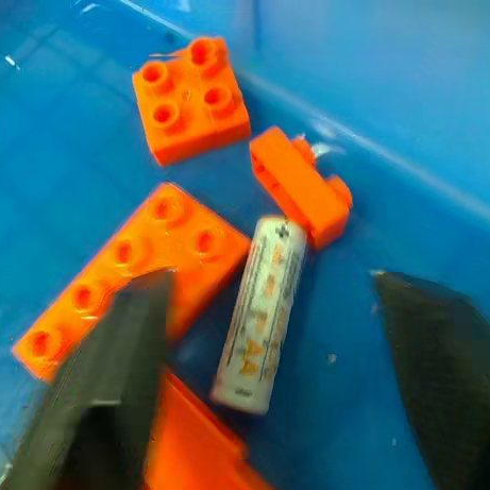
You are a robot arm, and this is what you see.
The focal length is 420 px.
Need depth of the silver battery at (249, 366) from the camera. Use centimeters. Estimated at 10 cm.
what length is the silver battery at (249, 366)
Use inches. Approximately 2 in.
